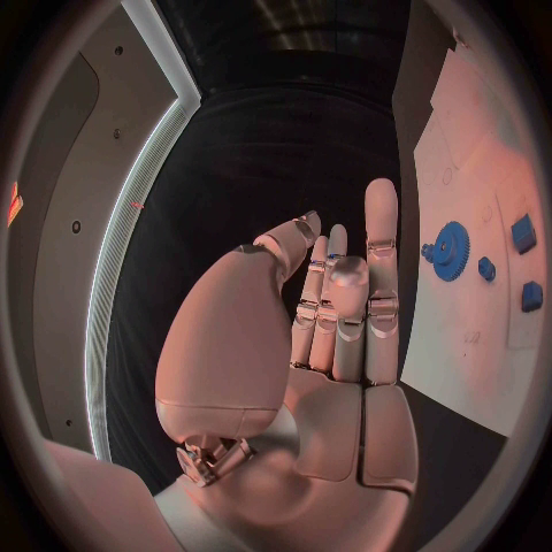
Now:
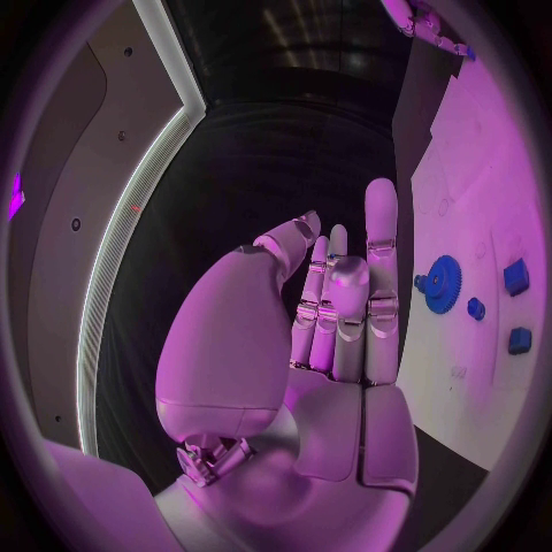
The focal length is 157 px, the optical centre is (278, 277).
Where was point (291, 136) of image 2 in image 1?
[289, 119]
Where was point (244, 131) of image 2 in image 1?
[241, 118]
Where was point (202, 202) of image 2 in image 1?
[203, 192]
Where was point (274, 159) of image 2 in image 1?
[273, 143]
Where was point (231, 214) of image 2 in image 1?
[232, 200]
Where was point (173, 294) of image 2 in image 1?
[176, 286]
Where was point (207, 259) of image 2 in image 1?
[210, 247]
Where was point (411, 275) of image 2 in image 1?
[417, 245]
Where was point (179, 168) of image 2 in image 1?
[177, 160]
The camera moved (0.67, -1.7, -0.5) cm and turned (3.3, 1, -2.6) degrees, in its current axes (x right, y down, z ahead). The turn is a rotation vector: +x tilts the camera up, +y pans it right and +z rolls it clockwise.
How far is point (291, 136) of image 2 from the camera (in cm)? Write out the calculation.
In image 1: (289, 119)
Lens distortion: too large to triangulate
Estimated depth ≈ 71.9 cm
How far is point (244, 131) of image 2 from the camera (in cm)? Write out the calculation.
In image 1: (241, 118)
Lens distortion: too large to triangulate
Estimated depth ≈ 81.2 cm
